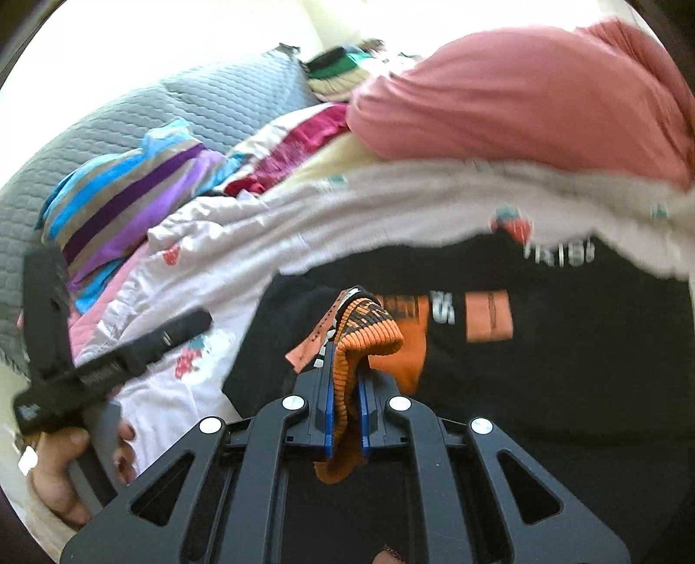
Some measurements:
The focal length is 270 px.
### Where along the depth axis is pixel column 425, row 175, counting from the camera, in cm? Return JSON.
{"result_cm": 40.9}

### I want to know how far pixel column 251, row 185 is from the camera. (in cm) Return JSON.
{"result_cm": 61.9}

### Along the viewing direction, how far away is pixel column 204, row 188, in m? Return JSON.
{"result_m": 0.618}

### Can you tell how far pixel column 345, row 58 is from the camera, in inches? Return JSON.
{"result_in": 48.6}

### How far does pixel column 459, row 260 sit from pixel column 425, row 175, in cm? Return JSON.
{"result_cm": 21.9}

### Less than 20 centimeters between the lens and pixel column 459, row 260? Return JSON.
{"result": false}

